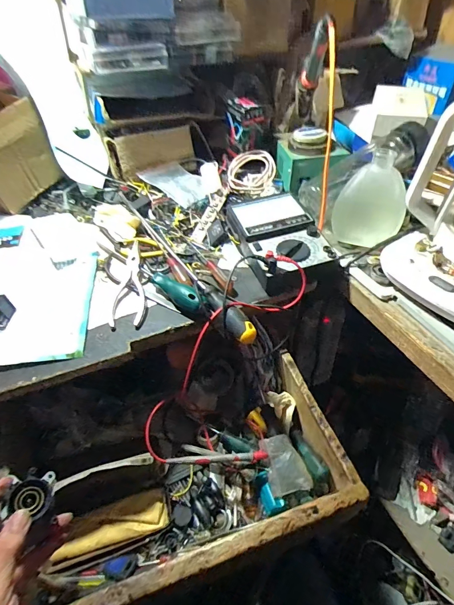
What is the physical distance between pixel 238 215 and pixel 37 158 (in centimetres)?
41.4

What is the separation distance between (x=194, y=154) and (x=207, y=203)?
5.65 inches

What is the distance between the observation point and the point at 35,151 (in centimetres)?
63.9

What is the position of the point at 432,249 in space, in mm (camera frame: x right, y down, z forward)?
(267, -68, 453)

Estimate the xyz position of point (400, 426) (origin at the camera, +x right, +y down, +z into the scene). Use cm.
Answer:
(33.7, 24.3, 68.1)

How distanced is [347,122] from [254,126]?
23.6 centimetres

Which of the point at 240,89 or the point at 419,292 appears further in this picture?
the point at 240,89

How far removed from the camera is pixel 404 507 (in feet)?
2.055

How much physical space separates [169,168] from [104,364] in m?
0.411

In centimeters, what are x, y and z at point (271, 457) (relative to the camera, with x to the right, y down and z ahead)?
(5.8, 20.3, 45.8)

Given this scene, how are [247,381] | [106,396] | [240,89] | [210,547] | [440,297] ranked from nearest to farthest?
[210,547] → [440,297] → [106,396] → [247,381] → [240,89]

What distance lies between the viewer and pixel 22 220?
2.029ft

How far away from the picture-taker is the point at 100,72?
520mm

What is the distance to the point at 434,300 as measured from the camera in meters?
0.406

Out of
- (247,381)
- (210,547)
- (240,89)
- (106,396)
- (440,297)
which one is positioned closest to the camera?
(210,547)

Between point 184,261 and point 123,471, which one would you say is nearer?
point 123,471

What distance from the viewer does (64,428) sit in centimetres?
46.9

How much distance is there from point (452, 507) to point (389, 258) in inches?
18.95

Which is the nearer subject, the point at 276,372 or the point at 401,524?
the point at 276,372

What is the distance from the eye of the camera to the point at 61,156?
25.60 inches

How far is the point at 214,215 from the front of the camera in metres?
0.594

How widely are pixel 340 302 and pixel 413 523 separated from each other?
1.335 ft

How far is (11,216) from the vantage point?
62.3cm
